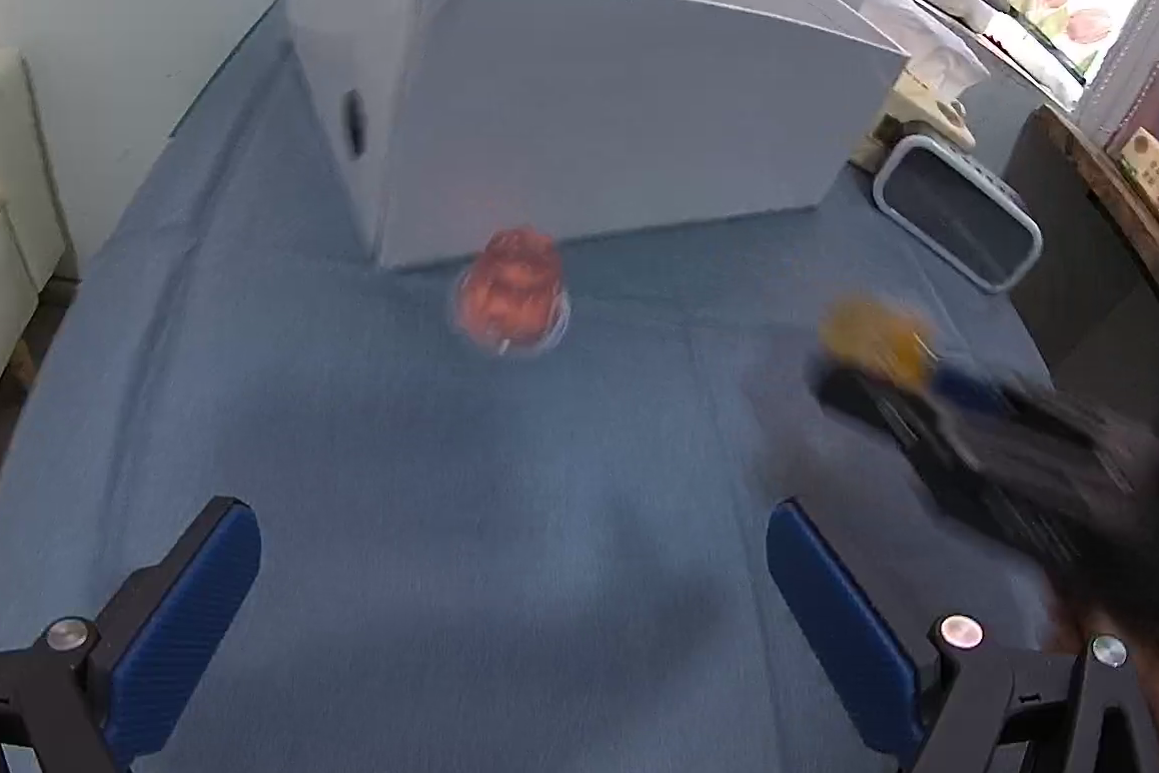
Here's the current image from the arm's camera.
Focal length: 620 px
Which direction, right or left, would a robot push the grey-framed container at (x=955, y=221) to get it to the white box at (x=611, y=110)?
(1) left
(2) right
(1)
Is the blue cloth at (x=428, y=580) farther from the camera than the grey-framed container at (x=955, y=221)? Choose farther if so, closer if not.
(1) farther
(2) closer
(2)
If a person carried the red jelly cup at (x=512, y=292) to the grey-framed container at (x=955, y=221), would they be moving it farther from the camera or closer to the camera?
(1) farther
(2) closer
(1)
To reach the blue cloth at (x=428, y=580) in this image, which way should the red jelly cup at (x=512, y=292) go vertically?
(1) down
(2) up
(1)
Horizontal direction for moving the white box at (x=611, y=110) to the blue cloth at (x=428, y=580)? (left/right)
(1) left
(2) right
(1)
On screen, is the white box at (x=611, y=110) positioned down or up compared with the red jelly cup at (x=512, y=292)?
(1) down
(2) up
(2)
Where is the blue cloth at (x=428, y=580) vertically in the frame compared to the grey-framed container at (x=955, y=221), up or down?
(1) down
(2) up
(1)
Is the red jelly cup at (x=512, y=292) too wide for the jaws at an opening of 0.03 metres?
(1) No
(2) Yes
(2)
